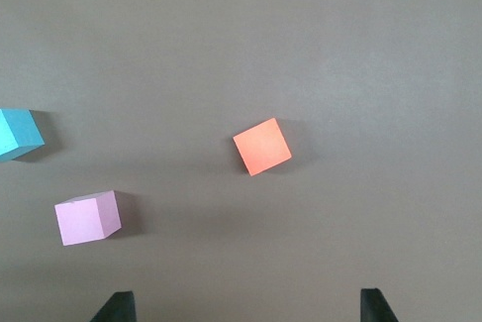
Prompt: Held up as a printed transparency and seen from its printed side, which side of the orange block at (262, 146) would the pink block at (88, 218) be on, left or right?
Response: left

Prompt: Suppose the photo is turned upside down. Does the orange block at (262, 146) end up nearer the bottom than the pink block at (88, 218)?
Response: yes

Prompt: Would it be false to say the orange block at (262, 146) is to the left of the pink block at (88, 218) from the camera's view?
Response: yes

